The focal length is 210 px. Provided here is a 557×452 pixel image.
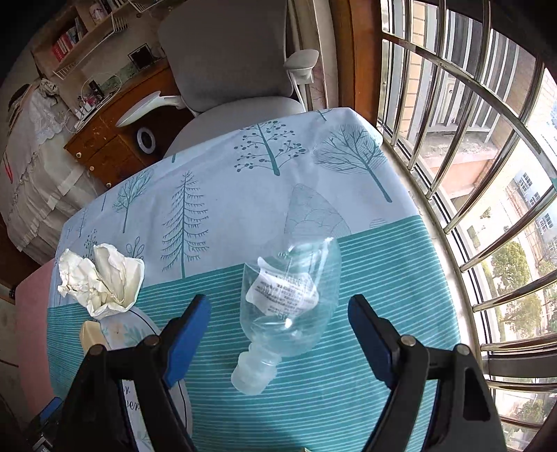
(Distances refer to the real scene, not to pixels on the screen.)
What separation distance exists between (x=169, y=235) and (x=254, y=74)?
629 mm

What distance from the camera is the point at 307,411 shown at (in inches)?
4.79

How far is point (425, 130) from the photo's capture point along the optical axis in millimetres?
416

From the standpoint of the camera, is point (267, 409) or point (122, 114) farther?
point (122, 114)

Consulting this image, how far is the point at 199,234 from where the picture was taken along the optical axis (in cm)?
20.8

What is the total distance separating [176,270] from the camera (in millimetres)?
196

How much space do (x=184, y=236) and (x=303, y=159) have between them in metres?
0.154

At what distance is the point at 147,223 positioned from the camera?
23.4cm

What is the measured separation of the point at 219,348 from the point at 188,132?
28.75 inches

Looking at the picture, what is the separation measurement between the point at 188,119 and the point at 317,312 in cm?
107.7

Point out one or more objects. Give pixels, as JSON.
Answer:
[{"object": "squashed clear plastic bottle", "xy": [290, 302]}]

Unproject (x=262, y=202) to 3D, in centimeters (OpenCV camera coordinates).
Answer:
(-1.6, -3.7, 20.9)

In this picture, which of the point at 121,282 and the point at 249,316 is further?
the point at 121,282

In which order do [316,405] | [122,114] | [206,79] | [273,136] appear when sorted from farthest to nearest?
[122,114]
[206,79]
[273,136]
[316,405]

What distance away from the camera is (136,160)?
2.921 ft

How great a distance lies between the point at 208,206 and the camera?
0.221 m

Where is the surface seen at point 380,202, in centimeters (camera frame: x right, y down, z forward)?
(9.5, -3.5, 18.3)

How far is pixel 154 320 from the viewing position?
0.581 ft
